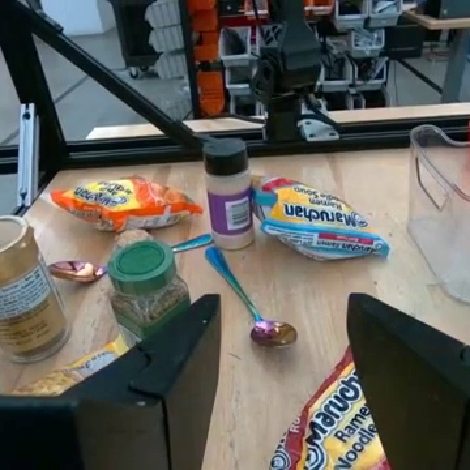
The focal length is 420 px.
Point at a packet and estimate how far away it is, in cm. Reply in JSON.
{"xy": [128, 203], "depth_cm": 45.6}
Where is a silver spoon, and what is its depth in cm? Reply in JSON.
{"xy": [273, 333], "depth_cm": 33.6}
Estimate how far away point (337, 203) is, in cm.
41.8
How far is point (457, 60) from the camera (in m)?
2.344
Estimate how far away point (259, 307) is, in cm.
38.4
